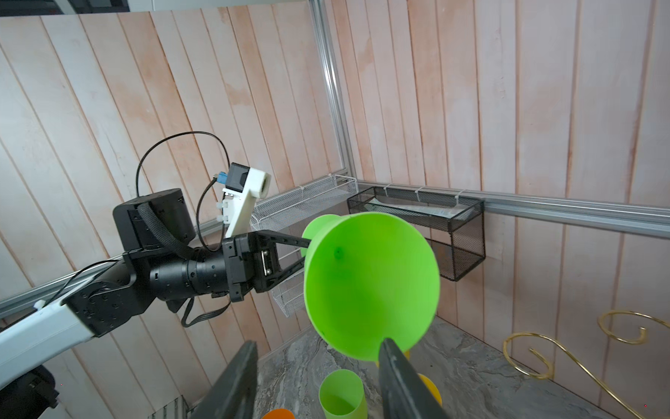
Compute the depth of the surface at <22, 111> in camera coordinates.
465 millimeters.
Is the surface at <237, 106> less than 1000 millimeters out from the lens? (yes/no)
Yes.
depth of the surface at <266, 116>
739 millimeters.
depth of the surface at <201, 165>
661 millimeters.
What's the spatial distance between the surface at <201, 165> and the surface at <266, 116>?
231 millimeters.
